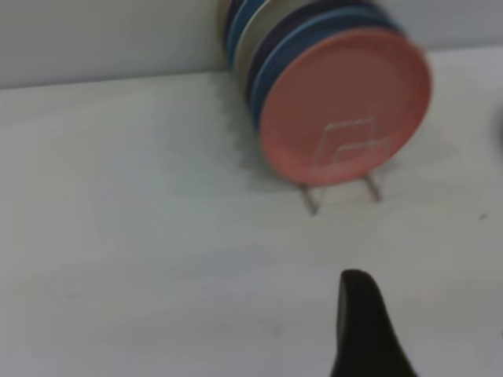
Let's figure out how wide the plate at [346, 105] is. Roughly is fine. Say it as you would aloud.
Answer: Twenty centimetres
